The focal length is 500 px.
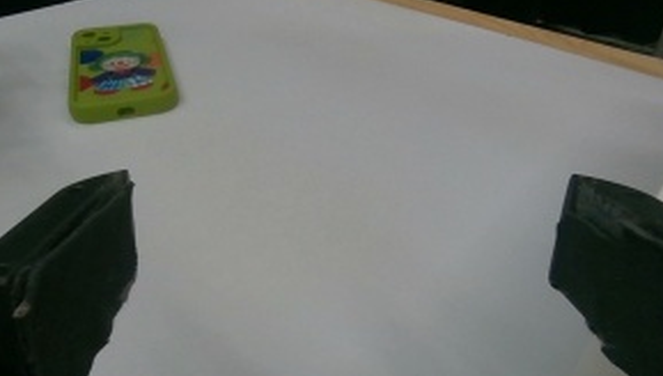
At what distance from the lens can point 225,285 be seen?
23.0cm

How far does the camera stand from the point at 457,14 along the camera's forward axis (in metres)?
0.568

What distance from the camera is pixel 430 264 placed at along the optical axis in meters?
0.243

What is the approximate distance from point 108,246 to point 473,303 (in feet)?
0.604

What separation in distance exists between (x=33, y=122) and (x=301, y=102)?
190 millimetres

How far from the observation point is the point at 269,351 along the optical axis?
0.668ft

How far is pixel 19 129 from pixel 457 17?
453mm

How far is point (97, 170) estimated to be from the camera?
291 mm

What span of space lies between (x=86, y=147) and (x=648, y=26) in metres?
1.851

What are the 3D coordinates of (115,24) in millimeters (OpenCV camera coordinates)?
(-215, -164, 476)

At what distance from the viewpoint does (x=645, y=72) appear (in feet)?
1.513

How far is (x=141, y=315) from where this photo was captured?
0.215m

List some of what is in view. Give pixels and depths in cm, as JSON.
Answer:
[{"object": "phone case", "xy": [118, 72], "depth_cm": 36.9}]

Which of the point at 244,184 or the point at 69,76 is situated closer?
the point at 244,184

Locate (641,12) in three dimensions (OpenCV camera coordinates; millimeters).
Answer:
(993, -567, 1658)

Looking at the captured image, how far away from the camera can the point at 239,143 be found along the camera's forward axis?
0.319 m

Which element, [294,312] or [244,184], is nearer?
[294,312]

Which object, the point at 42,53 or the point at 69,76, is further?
the point at 42,53
